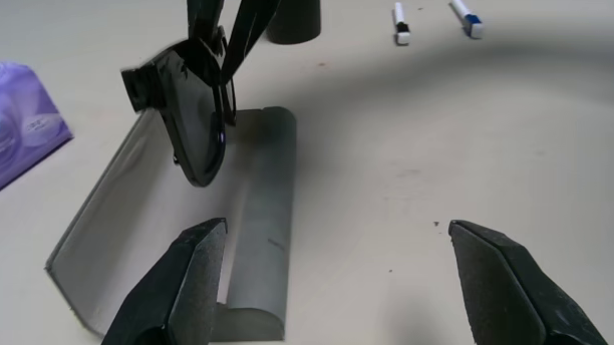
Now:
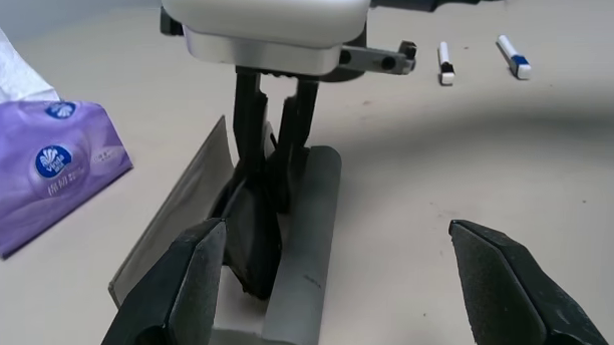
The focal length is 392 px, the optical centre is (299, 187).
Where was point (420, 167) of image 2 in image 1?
[380, 127]
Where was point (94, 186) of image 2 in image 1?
[29, 158]
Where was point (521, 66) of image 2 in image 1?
[474, 25]
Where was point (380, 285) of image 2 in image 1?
[345, 245]
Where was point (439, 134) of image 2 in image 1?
[397, 94]
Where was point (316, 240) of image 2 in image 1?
[278, 202]
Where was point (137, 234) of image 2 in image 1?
[82, 207]
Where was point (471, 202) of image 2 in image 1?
[431, 159]
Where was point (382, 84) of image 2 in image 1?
[336, 45]
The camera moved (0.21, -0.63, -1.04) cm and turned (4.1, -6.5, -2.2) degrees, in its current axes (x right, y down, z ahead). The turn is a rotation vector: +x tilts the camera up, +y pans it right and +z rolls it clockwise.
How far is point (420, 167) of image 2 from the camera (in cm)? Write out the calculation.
Same point in image 1: (380, 127)
Lens distortion: small
Corrected for the turn = (380, 127) rotated by (-4.1, 6.5, 2.2) degrees = (429, 158)
Disparity in x = 429 − 420 = 9 px, too small to triangulate
Estimated depth ≈ 27.6 cm
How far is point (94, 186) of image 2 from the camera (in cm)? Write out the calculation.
Same point in image 1: (29, 158)
Lens distortion: small
Corrected for the turn = (29, 158) rotated by (-4.1, 6.5, 2.2) degrees = (92, 178)
Disparity in y = 178 − 186 = -8 px, too small to triangulate
Estimated depth ≈ 31.0 cm
